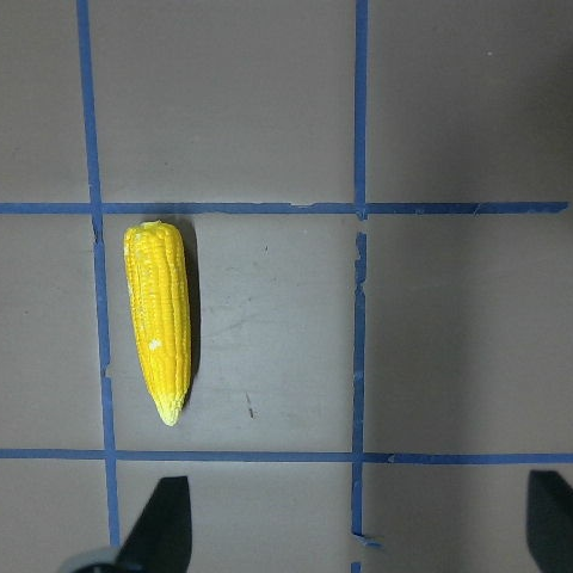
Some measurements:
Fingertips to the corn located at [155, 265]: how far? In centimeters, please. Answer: around 35 centimeters
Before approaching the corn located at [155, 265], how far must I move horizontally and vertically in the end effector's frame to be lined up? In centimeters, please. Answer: 14 centimeters to the left and 4 centimeters up
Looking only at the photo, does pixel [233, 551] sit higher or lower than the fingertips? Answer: lower
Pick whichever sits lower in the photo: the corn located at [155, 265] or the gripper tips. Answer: the gripper tips
